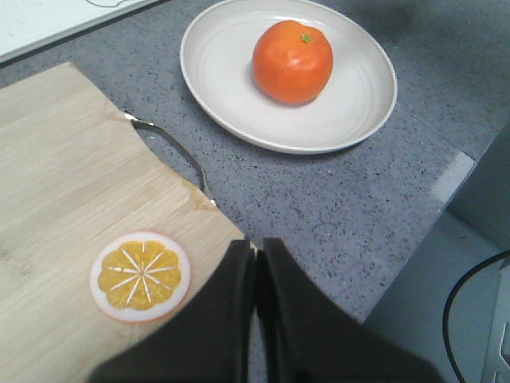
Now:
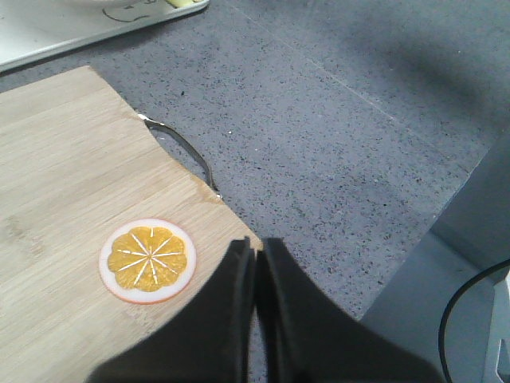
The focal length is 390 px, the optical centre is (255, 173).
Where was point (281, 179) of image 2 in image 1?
[279, 178]
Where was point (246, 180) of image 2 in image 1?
[242, 181]
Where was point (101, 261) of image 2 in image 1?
[92, 280]
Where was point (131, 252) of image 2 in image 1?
[122, 269]
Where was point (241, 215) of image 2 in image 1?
[238, 219]
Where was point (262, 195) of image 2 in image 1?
[259, 197]
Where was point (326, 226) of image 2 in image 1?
[326, 226]
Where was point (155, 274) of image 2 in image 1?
[148, 291]
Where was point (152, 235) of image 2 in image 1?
[144, 250]
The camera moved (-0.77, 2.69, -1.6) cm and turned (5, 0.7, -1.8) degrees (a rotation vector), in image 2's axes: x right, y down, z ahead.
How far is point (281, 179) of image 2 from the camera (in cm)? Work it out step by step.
In image 1: (279, 178)
Lens distortion: small
With the camera's turn undone = (279, 178) rotated by (-5, -0.7, 1.8) degrees = (274, 213)
Disparity in y = 213 - 179 = 34 px
Pixels from centre = 213 - 173 = 40 px
Depth = (focal length × move down - pixels from centre × move ahead) / disparity = (390 × 2.69 - 40 × (-1.6)) / 34 = (1049.1 - (-64)) / 34 = 1113.1 / 34 = 32.7 cm
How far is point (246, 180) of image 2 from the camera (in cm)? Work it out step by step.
In image 1: (242, 181)
Lens distortion: small
With the camera's turn undone = (242, 181) rotated by (-5, -0.7, 1.8) degrees = (236, 215)
Disparity in y = 215 - 180 = 35 px
Pixels from centre = 215 - 173 = 42 px
Depth = (focal length × move down - pixels from centre × move ahead) / disparity = (390 × 2.69 - 42 × (-1.6)) / 35 = (1049.1 - (-67.2)) / 35 = 1116.3 / 35 = 31.9 cm
